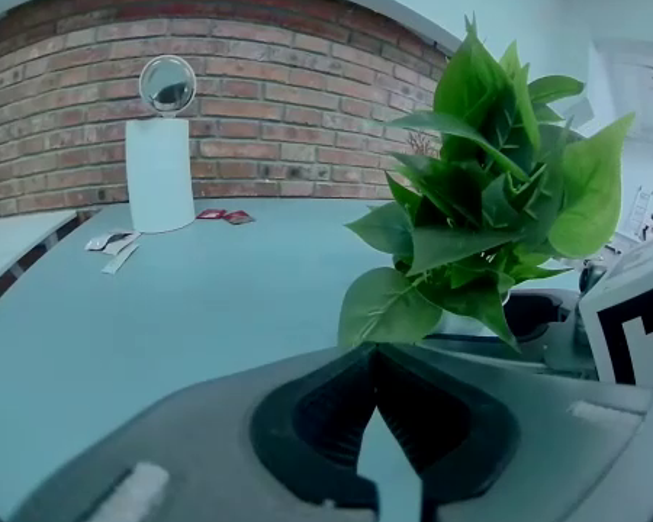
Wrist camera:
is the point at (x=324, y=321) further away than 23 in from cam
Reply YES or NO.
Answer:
NO
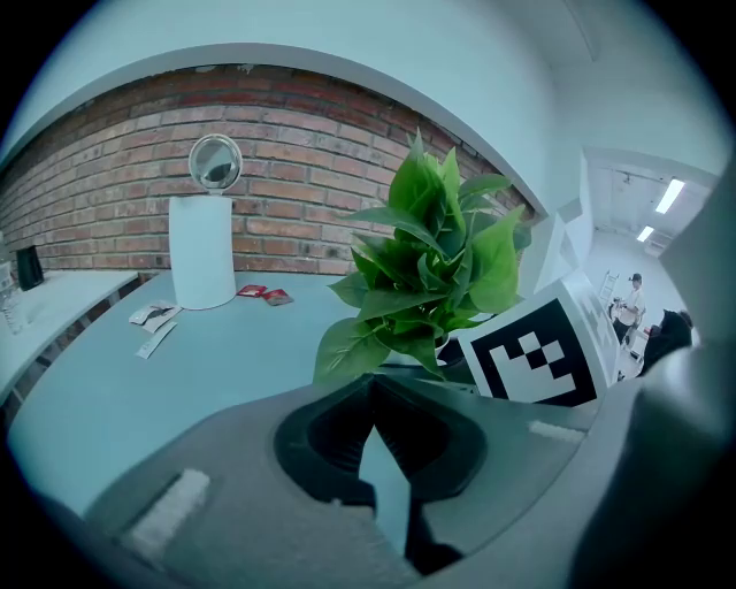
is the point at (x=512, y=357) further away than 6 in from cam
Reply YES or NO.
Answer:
NO
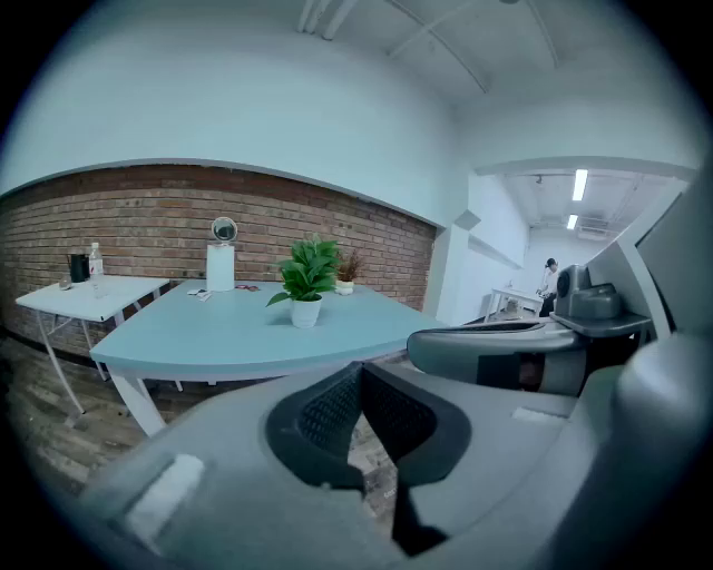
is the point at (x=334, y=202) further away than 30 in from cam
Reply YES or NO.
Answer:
YES
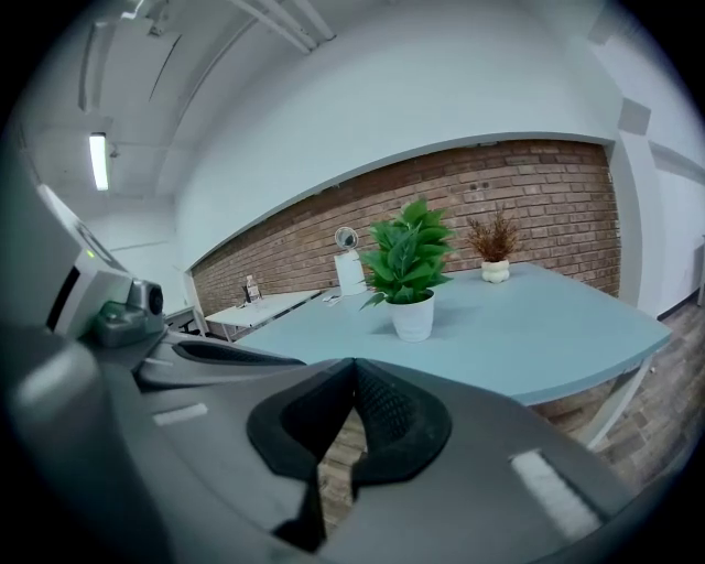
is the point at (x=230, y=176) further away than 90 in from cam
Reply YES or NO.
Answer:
NO
